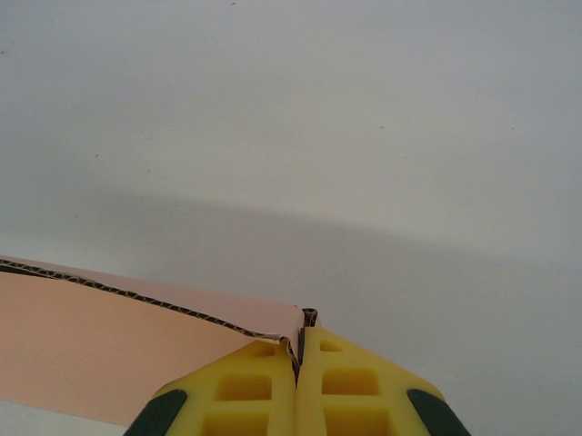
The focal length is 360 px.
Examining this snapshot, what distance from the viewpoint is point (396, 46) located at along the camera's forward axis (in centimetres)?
33.4

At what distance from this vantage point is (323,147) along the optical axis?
28.2cm

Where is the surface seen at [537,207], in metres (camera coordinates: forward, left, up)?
(0.227, -0.158, 0.006)

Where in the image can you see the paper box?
(109,336)

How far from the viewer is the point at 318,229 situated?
24.4 cm

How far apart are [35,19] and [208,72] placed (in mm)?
318

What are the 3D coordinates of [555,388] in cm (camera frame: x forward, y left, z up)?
(17.5, -13.1, -8.5)

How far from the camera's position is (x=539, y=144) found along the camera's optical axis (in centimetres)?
25.2

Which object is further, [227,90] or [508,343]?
[227,90]

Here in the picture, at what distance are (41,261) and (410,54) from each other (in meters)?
0.357

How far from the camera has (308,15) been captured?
384 mm

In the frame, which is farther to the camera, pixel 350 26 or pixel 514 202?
pixel 350 26

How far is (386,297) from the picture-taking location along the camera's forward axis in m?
0.213

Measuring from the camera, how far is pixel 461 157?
0.843ft

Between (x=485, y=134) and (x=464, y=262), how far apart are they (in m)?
0.109

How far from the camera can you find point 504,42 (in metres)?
0.315

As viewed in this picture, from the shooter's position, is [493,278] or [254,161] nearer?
[493,278]

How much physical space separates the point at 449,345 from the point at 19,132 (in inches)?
16.80
